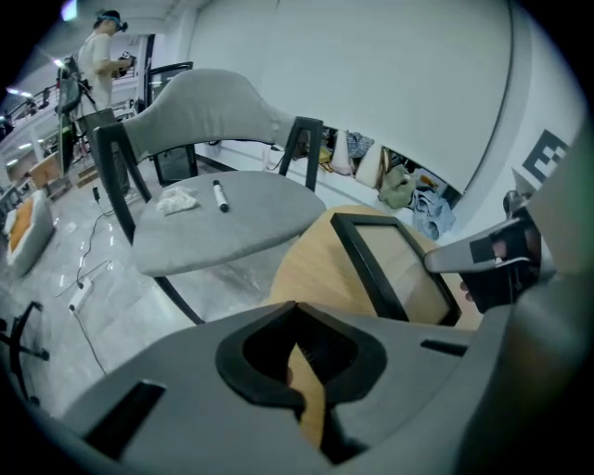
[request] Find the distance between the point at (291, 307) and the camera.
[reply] 3.8 inches.
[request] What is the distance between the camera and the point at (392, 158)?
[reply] 29.5 inches.
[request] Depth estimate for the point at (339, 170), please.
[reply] 30.0 inches.
